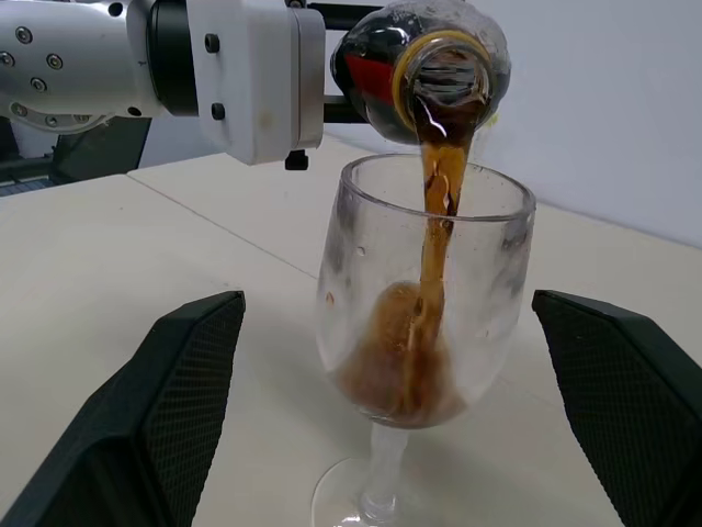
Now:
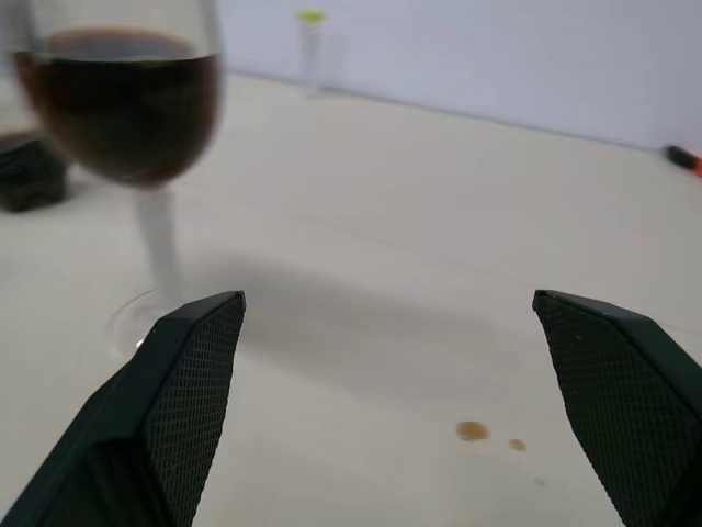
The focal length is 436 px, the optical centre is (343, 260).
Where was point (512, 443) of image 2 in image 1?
out of view
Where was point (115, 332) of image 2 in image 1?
[302, 465]
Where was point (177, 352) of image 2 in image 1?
on the gripper
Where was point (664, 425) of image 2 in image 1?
on the gripper
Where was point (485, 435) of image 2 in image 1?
out of view
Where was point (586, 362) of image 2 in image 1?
on the gripper
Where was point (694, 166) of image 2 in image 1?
out of view
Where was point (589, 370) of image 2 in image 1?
on the gripper
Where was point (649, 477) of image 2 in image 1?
on the gripper
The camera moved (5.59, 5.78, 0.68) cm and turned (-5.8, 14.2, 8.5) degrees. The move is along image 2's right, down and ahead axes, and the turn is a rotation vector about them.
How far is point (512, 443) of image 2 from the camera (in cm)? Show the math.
Match in image 1: out of view, so can't triangulate
Estimated depth ≈ 18.7 cm
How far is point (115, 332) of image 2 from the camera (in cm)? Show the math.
Match in image 1: (302, 465)
Lens distortion: small
Without the rotation = (302, 465) rotated by (5.8, -14.2, -8.5) degrees = (221, 433)
Disparity in x = 221 - 115 = 106 px
Pixels from centre = 221 - 343 = -122 px
Depth = (focal length · move right - pixels from centre · move ahead) / disparity = (436 · 5.59 - (-122) · 0.68) / 106 = (2437.24 - (-82.96)) / 106 = 2520.2 / 106 = 23.8 cm
